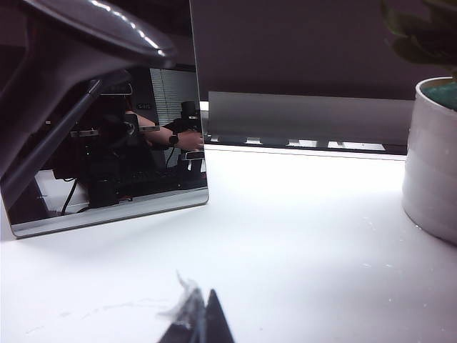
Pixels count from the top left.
Give the along-axis distance from the fingertip plane to the white pot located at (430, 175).
(A) 61 centimeters
(B) 21 centimeters
(C) 12 centimeters
(D) 36 centimeters
(B) 21 centimeters
On which side, left or right, of the fingers is the white pot?
(A) right
(B) left
(A) right
